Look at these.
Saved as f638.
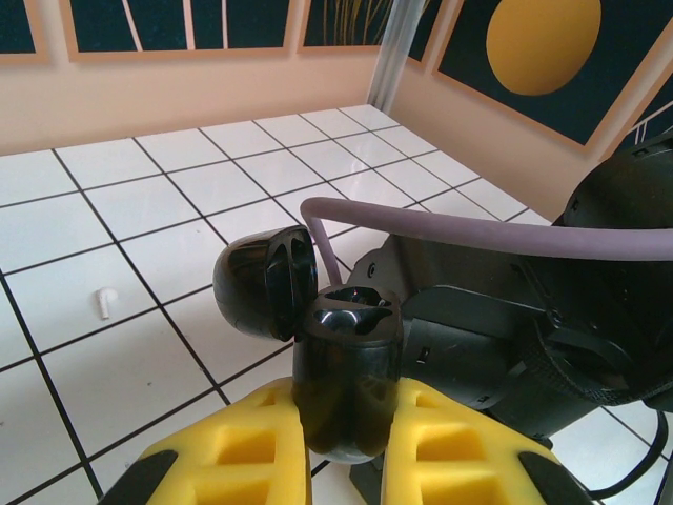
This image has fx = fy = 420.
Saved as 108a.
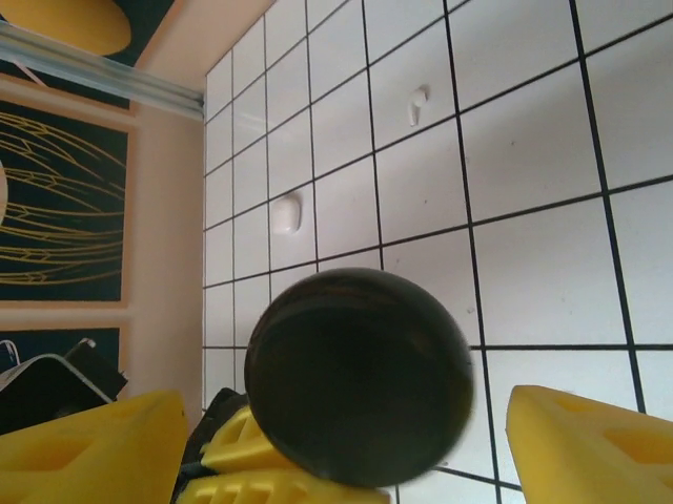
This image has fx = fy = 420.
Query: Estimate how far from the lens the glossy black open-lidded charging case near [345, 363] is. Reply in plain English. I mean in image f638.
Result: Roughly 7.3cm from the viewpoint.
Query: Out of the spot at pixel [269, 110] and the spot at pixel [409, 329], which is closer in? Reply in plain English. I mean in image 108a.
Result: The spot at pixel [409, 329] is closest.
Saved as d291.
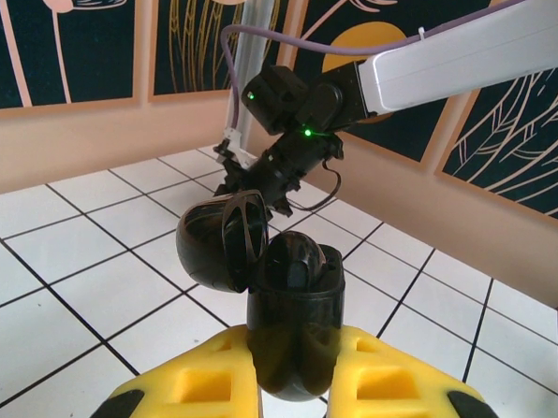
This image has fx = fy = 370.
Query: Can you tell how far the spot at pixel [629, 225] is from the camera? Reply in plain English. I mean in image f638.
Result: It's 14.4cm away.
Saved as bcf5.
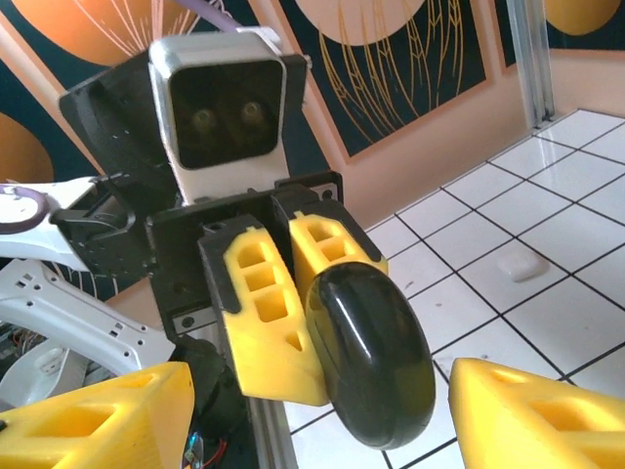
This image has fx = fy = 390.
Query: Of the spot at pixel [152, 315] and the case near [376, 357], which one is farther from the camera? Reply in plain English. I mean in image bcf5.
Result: The spot at pixel [152, 315] is the more distant one.
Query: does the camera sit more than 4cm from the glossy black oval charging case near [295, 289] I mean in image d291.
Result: yes
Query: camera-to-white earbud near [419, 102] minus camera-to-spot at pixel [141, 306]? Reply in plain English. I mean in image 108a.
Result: My estimate is -31.8cm.
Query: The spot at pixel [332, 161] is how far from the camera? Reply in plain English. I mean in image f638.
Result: About 66.3cm from the camera.
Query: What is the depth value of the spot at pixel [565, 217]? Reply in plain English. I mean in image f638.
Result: That's 18.1cm.
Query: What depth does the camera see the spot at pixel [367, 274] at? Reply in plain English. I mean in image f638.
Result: Around 17.6cm.
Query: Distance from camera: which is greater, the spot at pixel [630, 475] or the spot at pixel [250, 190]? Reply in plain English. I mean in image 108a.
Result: The spot at pixel [250, 190] lies farther out.
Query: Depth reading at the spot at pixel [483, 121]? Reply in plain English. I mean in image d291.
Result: Roughly 60.3cm from the viewpoint.
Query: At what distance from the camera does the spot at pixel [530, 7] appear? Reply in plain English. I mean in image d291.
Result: 27.5cm or so.
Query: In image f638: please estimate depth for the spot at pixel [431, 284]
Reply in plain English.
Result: Estimated at 13.3cm.
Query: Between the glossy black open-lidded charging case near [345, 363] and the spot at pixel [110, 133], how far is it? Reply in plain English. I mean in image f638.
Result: About 61.3cm, straight-line.
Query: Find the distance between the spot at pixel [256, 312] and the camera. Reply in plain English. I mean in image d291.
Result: Around 7.4cm.
